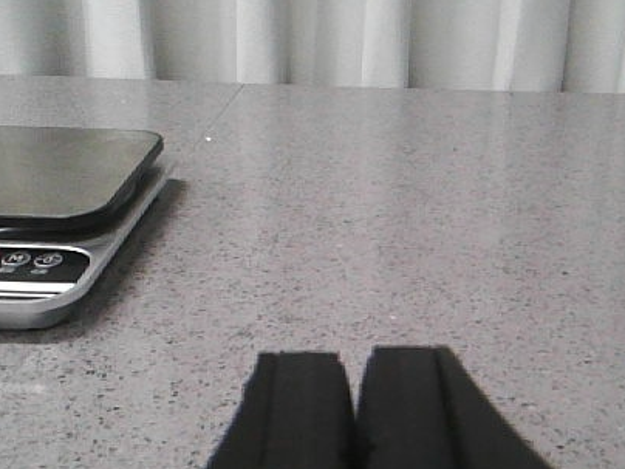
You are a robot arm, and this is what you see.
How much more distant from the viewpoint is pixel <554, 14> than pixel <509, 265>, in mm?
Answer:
341 mm
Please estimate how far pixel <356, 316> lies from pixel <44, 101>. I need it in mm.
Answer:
469 mm
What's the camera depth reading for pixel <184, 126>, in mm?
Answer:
637 mm
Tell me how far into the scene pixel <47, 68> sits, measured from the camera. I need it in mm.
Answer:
823 mm
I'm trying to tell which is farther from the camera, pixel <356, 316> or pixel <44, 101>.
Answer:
Pixel <44, 101>
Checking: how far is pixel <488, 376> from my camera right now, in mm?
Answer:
305 mm
